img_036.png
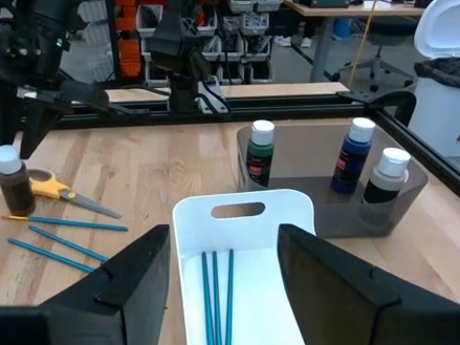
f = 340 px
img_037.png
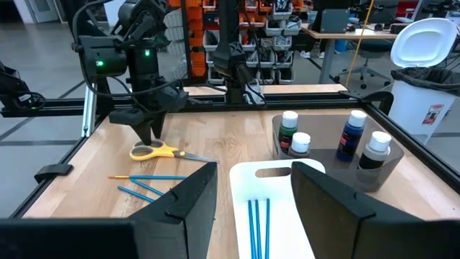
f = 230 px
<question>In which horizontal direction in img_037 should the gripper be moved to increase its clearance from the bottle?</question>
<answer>left</answer>
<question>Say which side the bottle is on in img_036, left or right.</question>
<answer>left</answer>
